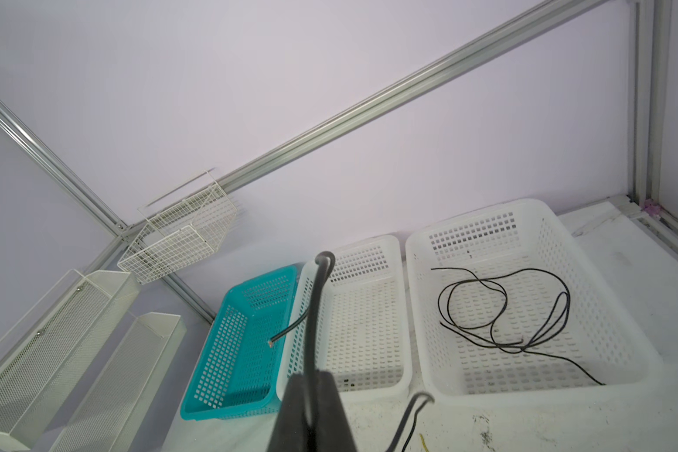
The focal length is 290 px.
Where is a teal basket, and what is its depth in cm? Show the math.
Location: (236, 374)
Edges: (228, 418), (247, 281)
Size in the image = sqrt((247 - 228)^2 + (418 - 281)^2) = 138 px
Actual size: about 35.7 cm
Distance from the camera = focal length * actual size / size in the image = 290 * 35.7 / 138 = 75.0 cm
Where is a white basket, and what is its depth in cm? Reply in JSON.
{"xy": [497, 240], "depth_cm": 61.8}
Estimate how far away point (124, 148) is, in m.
0.718
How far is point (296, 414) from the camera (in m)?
0.074
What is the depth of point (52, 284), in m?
0.698
